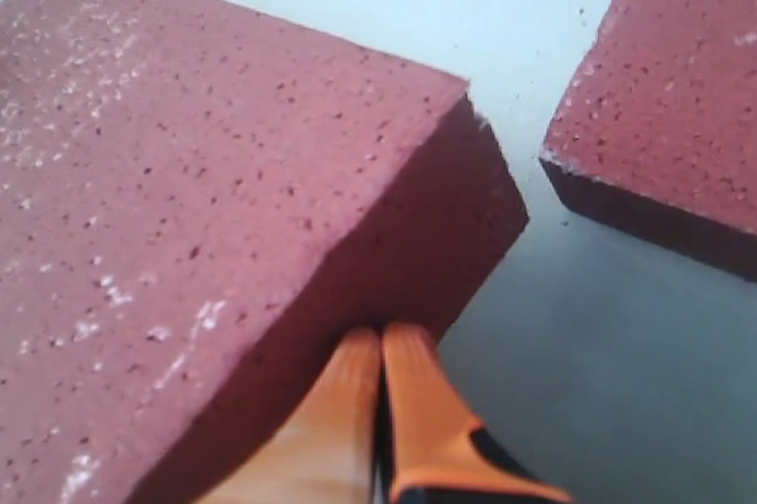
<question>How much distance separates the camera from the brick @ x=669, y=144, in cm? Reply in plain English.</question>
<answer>Relative to the camera, the brick @ x=669, y=144 sits at a depth of 18.0 cm.</answer>
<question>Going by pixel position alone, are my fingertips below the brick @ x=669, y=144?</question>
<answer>Yes.</answer>
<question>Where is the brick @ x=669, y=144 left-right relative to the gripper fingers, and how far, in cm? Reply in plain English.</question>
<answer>The sideways correction needed to align the end effector with the brick @ x=669, y=144 is 8.2 cm to the right.</answer>
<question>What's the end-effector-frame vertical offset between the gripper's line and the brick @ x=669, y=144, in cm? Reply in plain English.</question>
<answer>The vertical component of the brick @ x=669, y=144's offset from the gripper axis, in the wrist image, is 2.5 cm up.</answer>
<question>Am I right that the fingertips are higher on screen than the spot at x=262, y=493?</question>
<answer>Yes.</answer>
